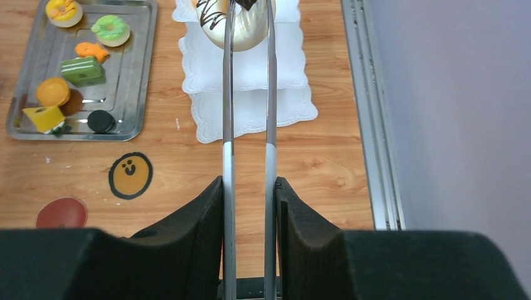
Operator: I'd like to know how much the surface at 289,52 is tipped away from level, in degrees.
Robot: About 22 degrees.
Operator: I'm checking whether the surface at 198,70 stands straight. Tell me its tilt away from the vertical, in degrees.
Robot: About 84 degrees.
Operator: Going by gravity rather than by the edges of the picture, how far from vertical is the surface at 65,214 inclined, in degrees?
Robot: About 89 degrees.
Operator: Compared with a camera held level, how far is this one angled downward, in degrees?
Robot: About 74 degrees.
